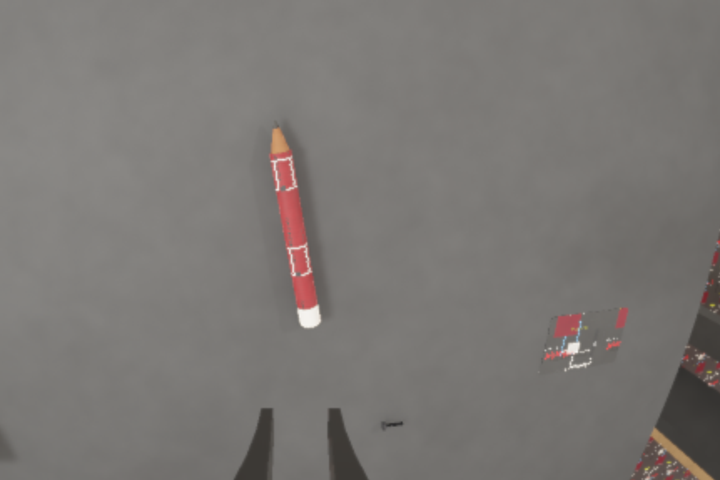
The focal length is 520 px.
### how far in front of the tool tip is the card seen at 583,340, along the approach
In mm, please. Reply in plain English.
To be level with the card seen at 583,340, the gripper must still advance 213 millimetres.

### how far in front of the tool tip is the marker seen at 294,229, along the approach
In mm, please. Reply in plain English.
To be level with the marker seen at 294,229, the gripper must still advance 187 millimetres.

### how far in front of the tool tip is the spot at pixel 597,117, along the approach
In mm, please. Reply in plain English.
To be level with the spot at pixel 597,117, the gripper must still advance 233 millimetres.

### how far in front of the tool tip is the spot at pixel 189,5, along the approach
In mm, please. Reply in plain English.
To be level with the spot at pixel 189,5, the gripper must still advance 210 millimetres.

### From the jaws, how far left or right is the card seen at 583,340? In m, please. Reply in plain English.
To be in line with the card seen at 583,340, the fingertips should slide 0.239 metres to the right.

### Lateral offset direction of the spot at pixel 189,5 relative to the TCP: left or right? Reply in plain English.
Measured against the claw, the spot at pixel 189,5 lies left.

